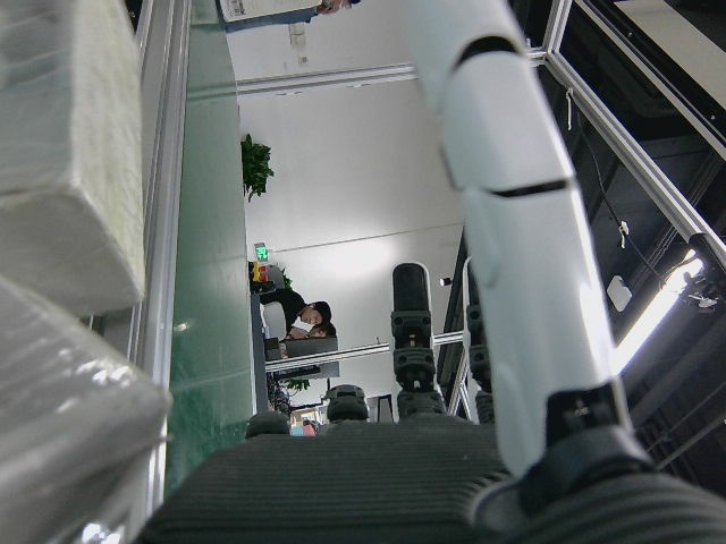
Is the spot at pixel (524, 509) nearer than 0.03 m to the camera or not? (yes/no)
No
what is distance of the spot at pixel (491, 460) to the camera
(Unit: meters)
0.093 m
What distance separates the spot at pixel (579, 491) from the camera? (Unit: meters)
0.072 m
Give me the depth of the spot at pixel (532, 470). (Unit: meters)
0.081 m
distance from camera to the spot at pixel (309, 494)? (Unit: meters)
0.086 m
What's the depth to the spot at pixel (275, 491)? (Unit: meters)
0.087 m
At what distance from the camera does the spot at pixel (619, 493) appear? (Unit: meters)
0.069 m
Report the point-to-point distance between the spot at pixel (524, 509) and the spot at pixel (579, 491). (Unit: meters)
0.010 m
